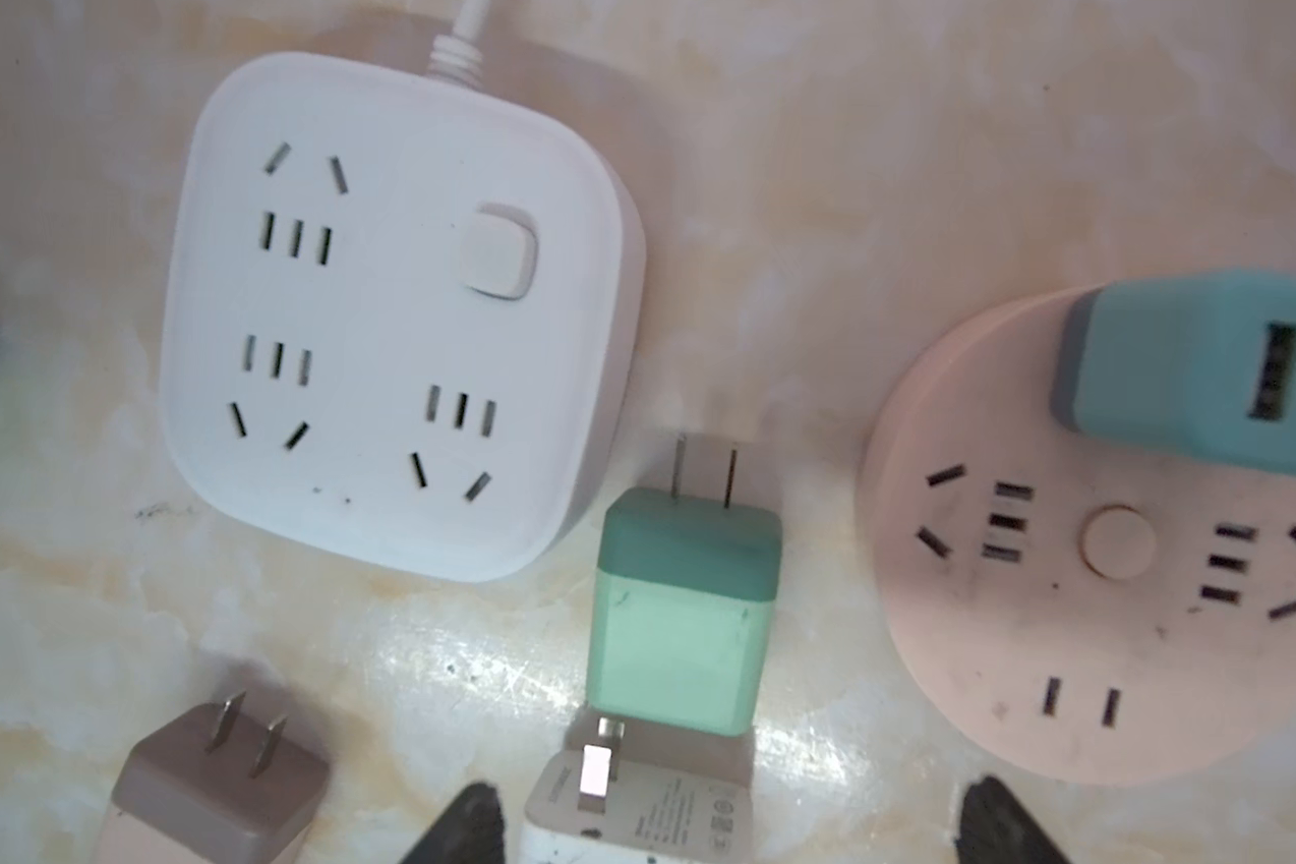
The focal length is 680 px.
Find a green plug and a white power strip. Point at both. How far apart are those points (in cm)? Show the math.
Green plug: pixel (692, 557), depth: about 15.1 cm
White power strip: pixel (407, 235), depth: about 14.4 cm
Offset in the image plane: about 8.8 cm
Depth offset = 15.1 - 14.4 = 0.7 cm
Straight-line distance = sqrt(offset in the image plane^2 + depth offset^2) = sqrt(8.8^2 + 0.7^2) = 8.8 cm
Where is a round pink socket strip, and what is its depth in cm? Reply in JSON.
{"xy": [1119, 595], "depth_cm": 14.3}
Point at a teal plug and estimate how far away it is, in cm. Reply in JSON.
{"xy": [1261, 370], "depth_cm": 9.7}
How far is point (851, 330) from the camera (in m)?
0.170
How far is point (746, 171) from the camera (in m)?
0.167
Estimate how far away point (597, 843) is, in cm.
15.4
